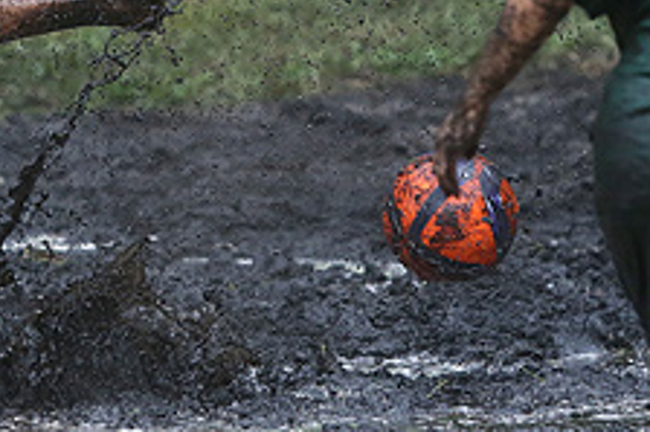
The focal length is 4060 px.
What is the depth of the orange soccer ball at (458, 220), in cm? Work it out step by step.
Endpoints: (381, 218), (517, 218)
Real size ≈ 31.5 cm
Apparent size = 517 − 381 = 136 px
Distance = focal length × real size ÷ apparent size = 4060 × 31.5 ÷ 136 = 940.4 cm
